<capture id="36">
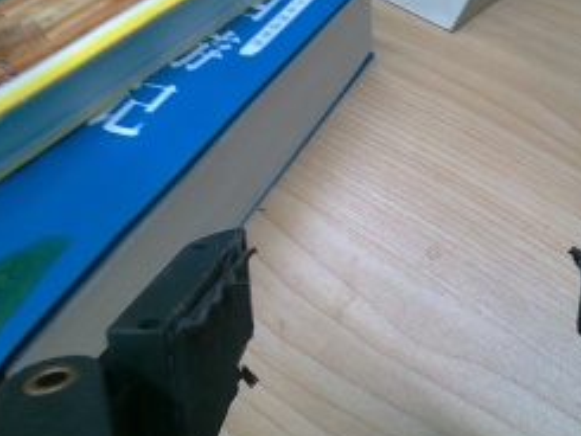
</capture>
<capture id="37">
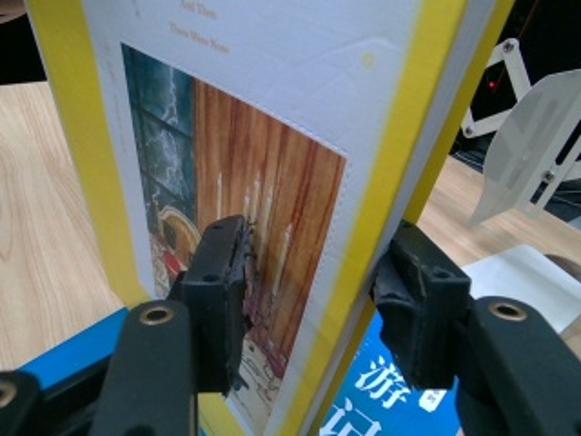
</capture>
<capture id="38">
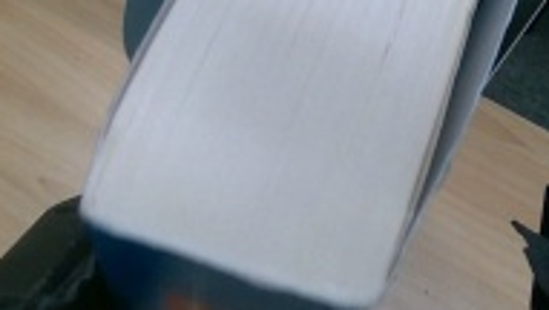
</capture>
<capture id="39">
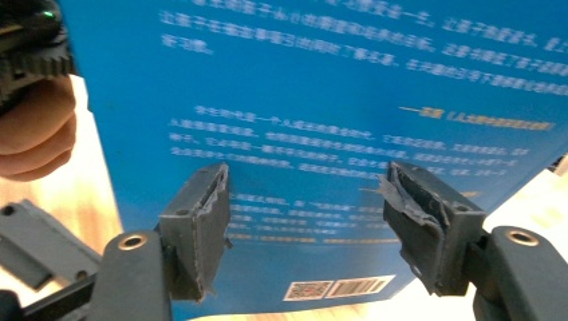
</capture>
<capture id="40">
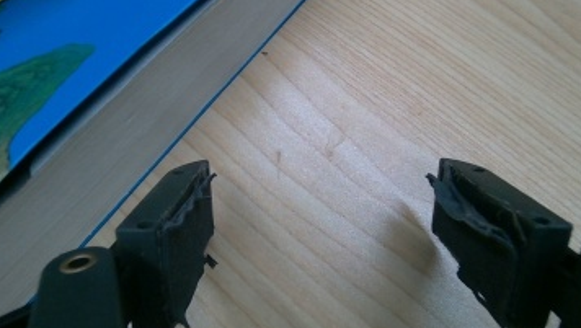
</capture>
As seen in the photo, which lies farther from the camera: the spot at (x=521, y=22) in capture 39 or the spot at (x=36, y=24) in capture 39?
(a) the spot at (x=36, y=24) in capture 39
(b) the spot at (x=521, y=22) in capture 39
a
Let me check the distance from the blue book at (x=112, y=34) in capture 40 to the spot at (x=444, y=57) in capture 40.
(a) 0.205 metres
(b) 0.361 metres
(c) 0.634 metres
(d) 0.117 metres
d
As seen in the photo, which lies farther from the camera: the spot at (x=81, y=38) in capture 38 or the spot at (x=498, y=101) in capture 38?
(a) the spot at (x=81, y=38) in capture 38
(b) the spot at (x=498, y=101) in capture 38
b
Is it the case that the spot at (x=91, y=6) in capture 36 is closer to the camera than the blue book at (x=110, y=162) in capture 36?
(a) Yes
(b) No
b
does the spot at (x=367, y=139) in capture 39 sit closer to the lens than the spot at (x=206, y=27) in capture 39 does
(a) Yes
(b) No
b
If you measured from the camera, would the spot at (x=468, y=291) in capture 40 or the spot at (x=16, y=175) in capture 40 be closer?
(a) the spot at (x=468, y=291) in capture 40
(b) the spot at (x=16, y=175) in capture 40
b
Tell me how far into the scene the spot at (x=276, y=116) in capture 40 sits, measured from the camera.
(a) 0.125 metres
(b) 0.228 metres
a
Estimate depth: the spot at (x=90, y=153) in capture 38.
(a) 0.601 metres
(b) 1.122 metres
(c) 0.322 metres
c
